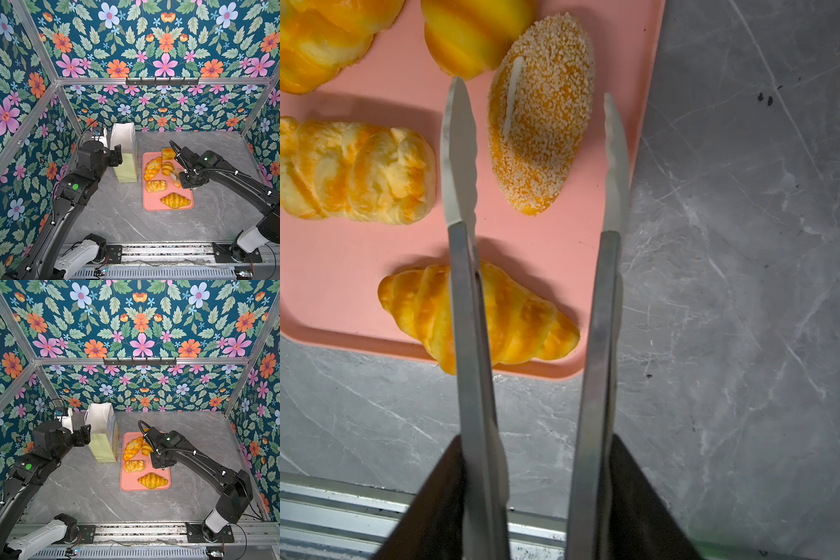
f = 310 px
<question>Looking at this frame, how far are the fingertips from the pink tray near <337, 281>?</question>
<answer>Roughly 22.7 cm</answer>
